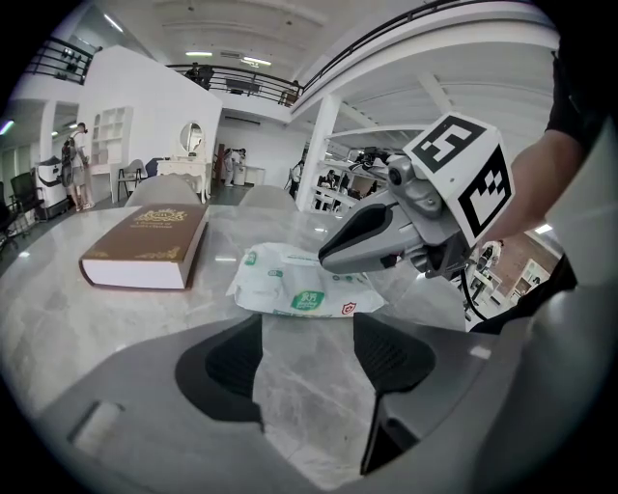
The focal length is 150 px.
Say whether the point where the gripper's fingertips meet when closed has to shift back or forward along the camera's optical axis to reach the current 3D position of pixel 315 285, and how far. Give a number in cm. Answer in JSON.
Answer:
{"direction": "forward", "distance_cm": 6.1}

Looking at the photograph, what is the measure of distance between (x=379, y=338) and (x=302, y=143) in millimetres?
6358

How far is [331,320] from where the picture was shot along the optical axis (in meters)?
0.175

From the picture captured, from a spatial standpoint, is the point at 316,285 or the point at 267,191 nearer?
the point at 316,285

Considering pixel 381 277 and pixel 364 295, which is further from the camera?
pixel 381 277

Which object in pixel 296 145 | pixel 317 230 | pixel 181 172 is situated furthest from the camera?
pixel 296 145

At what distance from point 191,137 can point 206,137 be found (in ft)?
1.127

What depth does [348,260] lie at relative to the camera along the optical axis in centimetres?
13.5

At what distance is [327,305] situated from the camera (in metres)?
0.164

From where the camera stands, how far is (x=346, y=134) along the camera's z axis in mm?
1646

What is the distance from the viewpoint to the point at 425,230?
96 mm

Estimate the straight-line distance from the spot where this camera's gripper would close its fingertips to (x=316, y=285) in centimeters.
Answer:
6.1

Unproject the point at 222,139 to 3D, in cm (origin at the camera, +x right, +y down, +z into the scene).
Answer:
(-286.5, -351.6, 388.4)

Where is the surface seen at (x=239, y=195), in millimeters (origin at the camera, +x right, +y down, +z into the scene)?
(-1888, -1340, 3759)

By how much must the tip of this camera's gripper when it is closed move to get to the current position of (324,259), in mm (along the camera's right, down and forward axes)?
(11, -36, 46)

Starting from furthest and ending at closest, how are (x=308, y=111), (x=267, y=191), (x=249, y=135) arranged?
1. (x=249, y=135)
2. (x=308, y=111)
3. (x=267, y=191)

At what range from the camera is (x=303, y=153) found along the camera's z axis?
17.298 ft

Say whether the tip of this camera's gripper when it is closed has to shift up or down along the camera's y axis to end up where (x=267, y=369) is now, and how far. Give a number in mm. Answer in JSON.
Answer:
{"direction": "down", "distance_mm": 64}

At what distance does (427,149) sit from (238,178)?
5.861m

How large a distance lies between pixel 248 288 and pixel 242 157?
5769 millimetres

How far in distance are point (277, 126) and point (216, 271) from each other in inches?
239.03

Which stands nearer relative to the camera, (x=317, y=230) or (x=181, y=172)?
(x=317, y=230)

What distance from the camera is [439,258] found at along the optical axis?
105mm

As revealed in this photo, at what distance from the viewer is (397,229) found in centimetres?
11.5

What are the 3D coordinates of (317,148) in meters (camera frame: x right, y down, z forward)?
(0.176, -1.690, 2.309)

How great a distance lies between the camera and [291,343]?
5.34 inches

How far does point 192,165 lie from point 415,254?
11.002ft
